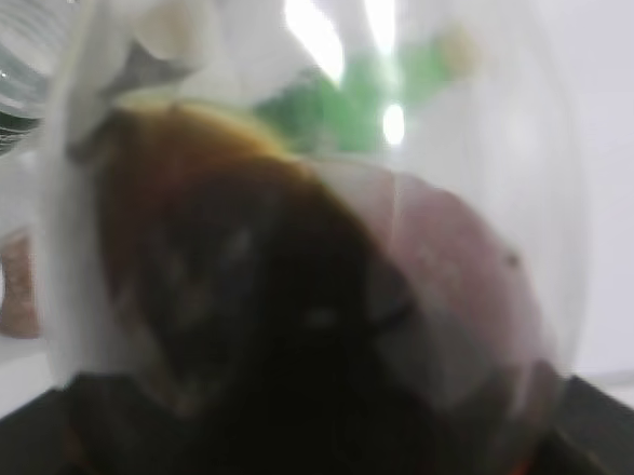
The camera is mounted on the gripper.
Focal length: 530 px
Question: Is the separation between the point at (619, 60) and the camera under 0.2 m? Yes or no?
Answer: no

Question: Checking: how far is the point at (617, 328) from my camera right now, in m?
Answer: That's 0.361 m.

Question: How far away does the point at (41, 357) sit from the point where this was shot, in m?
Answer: 0.294 m, roughly.

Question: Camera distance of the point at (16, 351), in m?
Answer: Depth: 0.283 m.

